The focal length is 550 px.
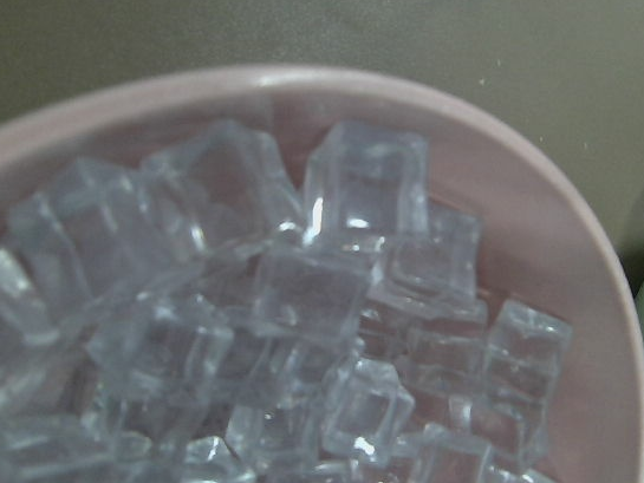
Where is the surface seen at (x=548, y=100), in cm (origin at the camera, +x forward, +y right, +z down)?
(25.4, 10.7, -6.6)

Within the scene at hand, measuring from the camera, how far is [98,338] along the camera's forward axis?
12.4 cm

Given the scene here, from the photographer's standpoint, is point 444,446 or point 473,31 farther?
point 473,31

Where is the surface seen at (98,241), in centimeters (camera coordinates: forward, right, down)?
(11.4, -4.6, 0.0)

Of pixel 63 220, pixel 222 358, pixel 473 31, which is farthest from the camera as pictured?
pixel 473 31

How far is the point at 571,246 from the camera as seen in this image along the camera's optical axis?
0.128 meters

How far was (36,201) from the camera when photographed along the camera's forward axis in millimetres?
115

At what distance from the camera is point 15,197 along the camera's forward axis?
11.5cm

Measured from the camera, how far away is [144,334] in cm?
12.7

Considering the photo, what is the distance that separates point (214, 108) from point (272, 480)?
0.320ft

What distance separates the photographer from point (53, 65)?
15.1cm

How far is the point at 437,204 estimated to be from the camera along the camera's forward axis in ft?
0.443

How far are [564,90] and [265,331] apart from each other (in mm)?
202

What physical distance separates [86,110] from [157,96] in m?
0.032

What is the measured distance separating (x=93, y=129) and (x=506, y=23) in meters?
0.187

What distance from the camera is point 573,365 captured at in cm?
14.8

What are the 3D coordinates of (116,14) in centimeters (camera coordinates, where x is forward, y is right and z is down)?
(15.7, -5.8, -6.5)

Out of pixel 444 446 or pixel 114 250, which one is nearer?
pixel 114 250

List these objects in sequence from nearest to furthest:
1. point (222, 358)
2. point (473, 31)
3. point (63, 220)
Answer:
1. point (63, 220)
2. point (222, 358)
3. point (473, 31)

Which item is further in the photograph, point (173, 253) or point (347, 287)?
point (347, 287)

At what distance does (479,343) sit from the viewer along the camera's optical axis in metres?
0.152

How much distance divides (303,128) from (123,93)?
0.072 meters

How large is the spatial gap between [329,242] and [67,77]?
8.8 centimetres
